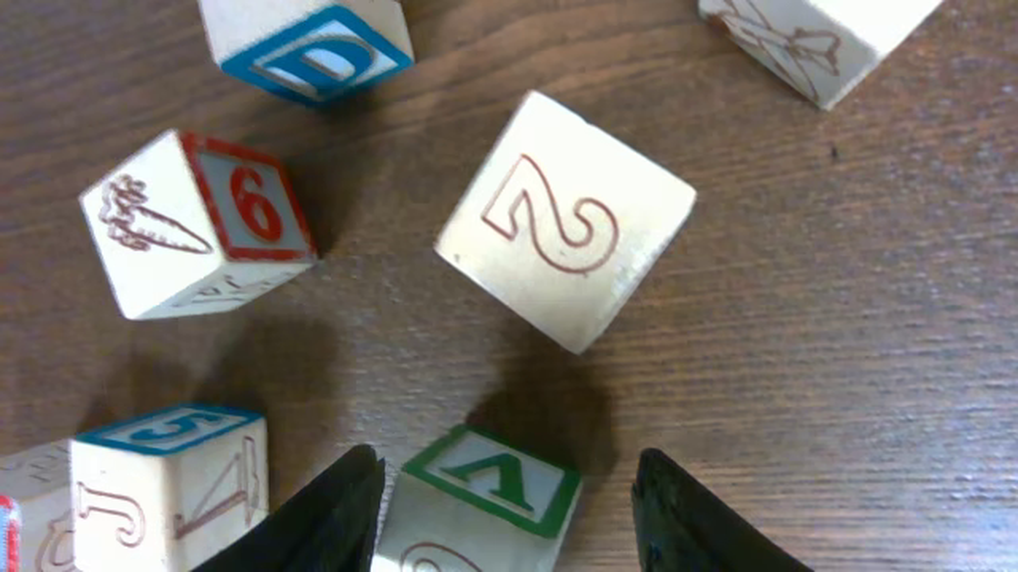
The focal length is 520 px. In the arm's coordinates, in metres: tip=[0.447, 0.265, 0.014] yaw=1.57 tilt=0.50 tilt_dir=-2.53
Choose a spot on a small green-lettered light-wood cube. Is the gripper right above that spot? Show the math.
Small green-lettered light-wood cube: pixel (482, 506)
Going straight down, the gripper lands at: (503, 474)
Error right in the picture ≈ -0.001 m
Error up in the picture ≈ -0.002 m
Picture right, in the arm's axes = (cos(yaw), sin(yaw)) = (cos(1.57), sin(1.57)) = (0.001, 1.000)
Picture up, in the arm's axes = (-sin(yaw), cos(yaw)) = (-1.000, 0.001)
Move = error right · picture right + error up · picture up = -0.001 · (0.001, 1.000) + (-0.002) · (-1.000, 0.001) = (0.002, -0.001) m
Goal = tip + move = (0.447, 0.265) + (0.002, -0.001) = (0.449, 0.264) m
Length of the move = √(0.002² + (-0.001)²) = 0.002 m
Lined up (within 0.02 m)? 0.002 < 0.02, so yes
